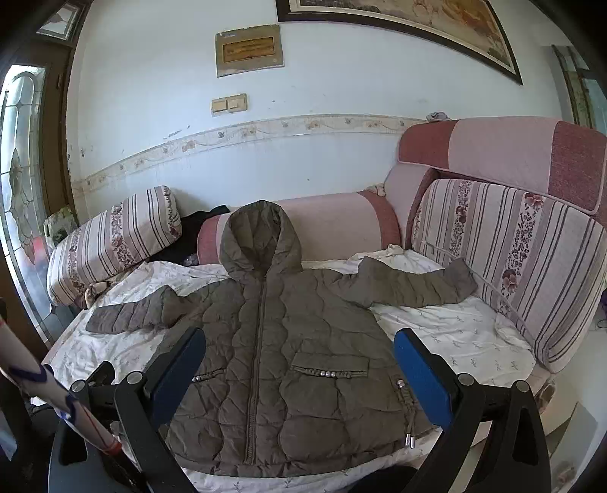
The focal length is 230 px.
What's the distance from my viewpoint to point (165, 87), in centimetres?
Around 79.0 cm.
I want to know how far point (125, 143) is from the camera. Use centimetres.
About 87.7 cm.
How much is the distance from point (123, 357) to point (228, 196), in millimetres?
Around 850 mm, point to point.
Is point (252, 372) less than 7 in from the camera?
No
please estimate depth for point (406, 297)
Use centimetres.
I'd estimate 56.9 cm.
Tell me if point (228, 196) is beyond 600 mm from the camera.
Yes
